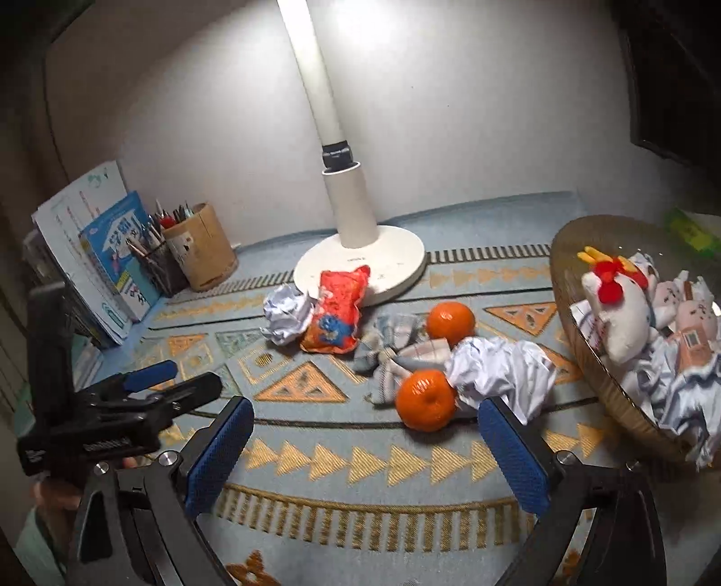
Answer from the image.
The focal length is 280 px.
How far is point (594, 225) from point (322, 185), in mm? 343 millimetres.
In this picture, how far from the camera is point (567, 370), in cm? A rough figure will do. 17 centimetres.
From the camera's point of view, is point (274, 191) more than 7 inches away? Yep.
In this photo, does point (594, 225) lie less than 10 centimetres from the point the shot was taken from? Nope.
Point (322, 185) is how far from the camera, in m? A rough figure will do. 0.36 metres.
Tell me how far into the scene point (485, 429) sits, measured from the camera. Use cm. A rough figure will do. 10 centimetres.
